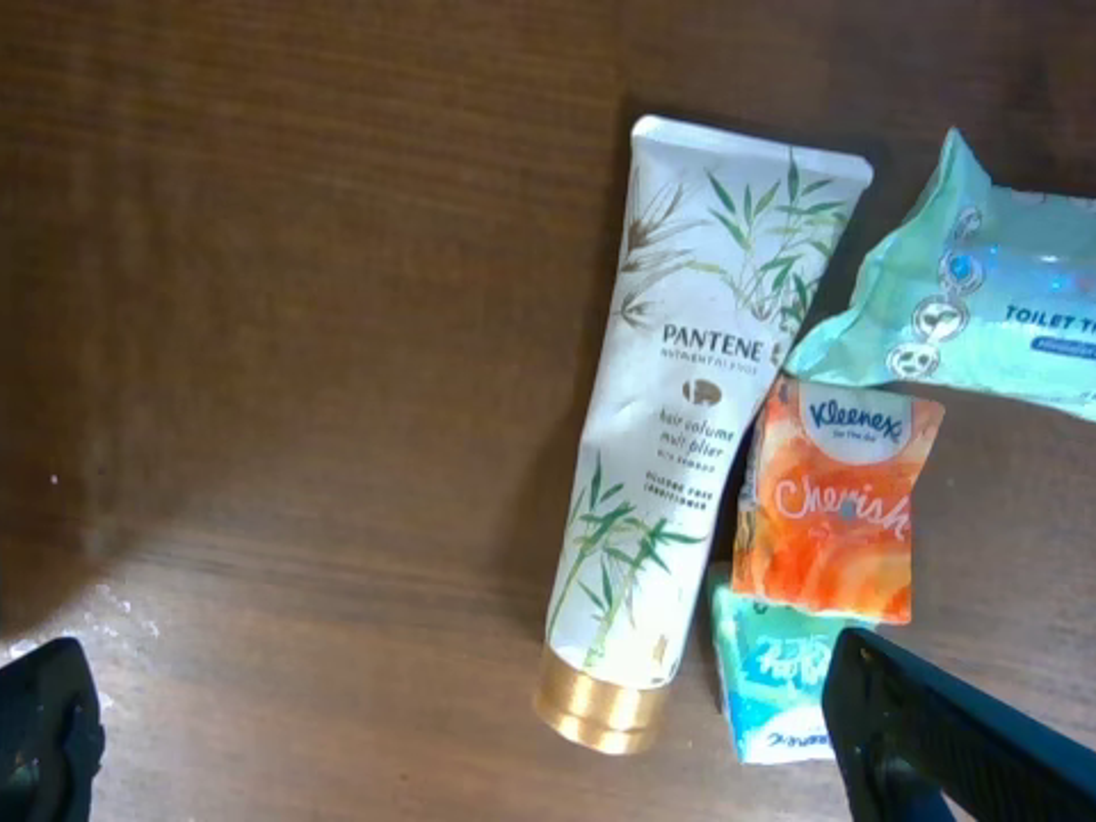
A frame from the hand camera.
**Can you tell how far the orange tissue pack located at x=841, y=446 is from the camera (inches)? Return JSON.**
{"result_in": 9.4}

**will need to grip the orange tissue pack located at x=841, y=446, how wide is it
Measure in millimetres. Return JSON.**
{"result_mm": 50}

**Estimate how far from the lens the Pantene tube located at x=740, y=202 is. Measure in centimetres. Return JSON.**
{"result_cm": 23.4}

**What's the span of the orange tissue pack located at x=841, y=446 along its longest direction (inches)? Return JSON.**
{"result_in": 2.9}

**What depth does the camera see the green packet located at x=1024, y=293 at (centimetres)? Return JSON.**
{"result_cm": 20.9}

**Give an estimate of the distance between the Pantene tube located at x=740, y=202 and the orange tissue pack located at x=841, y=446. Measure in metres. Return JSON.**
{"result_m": 0.085}

